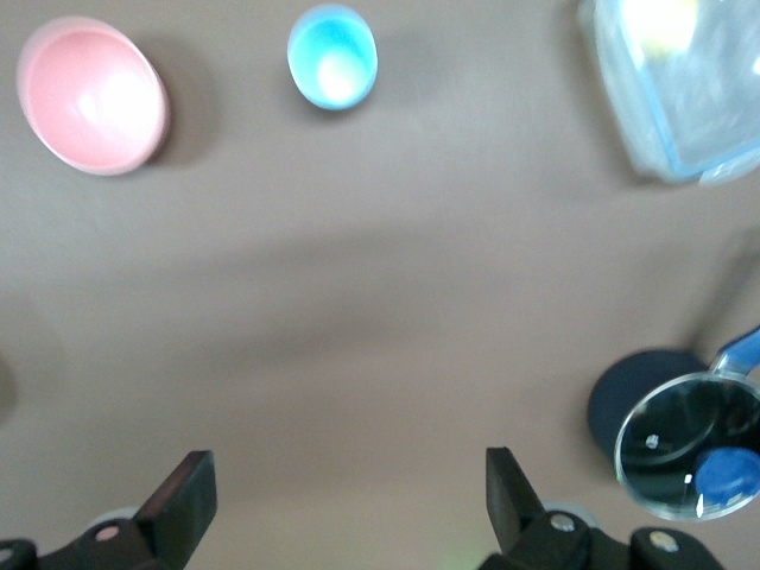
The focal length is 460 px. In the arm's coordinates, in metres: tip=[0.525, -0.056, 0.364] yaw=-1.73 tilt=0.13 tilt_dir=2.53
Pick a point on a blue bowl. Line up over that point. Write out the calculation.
Blue bowl: at (330, 42)
Going straight down, the gripper lands at: (388, 264)
Error right in the image: about -0.054 m
Error up in the image: about 0.226 m
Image right, in the arm's axes = (cos(yaw), sin(yaw)) = (cos(-1.73), sin(-1.73)) = (-0.159, -0.987)
Image up, in the arm's axes = (-sin(yaw), cos(yaw)) = (0.987, -0.159)
Move = error right * image right + error up * image up = -0.054 * (-0.159, -0.987) + 0.226 * (0.987, -0.159) = (0.232, 0.017) m
Target = tip + move = (0.525, -0.056) + (0.232, 0.017) = (0.757, -0.039) m
Distance to move = sqrt(0.232^2 + 0.017^2) = 0.233 m
Lined up to begin with (within 0.02 m)? 0.233 >= 0.02, so no
